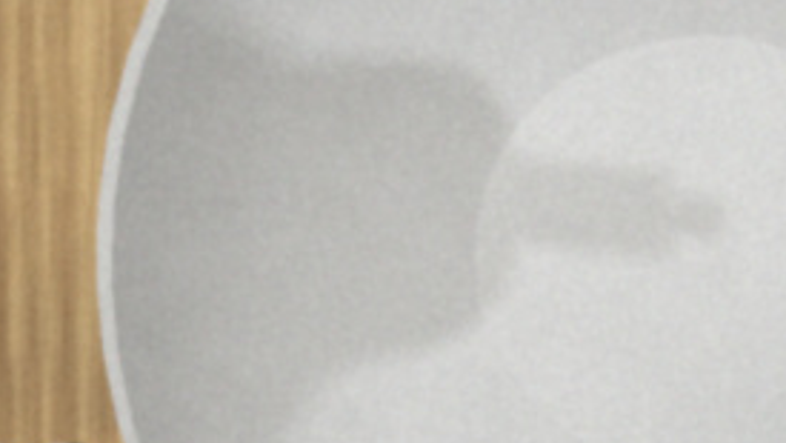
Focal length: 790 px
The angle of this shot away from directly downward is 22°.
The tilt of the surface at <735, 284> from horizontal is 0°.
